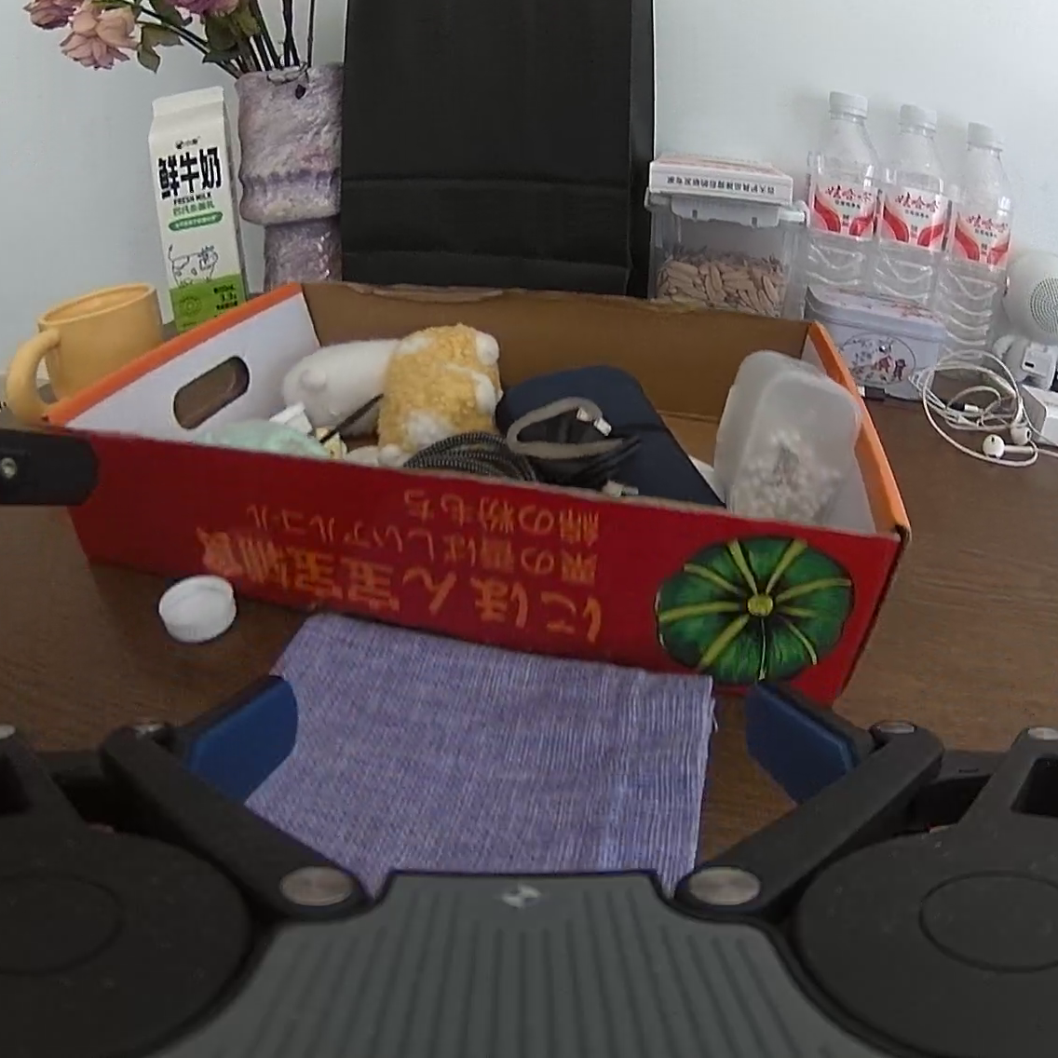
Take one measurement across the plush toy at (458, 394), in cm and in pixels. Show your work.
Real span: about 5.4 cm
Edges: (384, 396), (499, 393)
Span in pixels = sqrt((499 - 384)^2 + (396 - 393)^2) = 115 px
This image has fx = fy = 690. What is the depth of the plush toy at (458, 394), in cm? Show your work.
Distance from the camera = focal length * real span / span in pixels = 690 * 5.4 / 115 = 32.4 cm
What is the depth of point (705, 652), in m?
0.210
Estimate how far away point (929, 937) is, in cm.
4.3
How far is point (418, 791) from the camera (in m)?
0.184
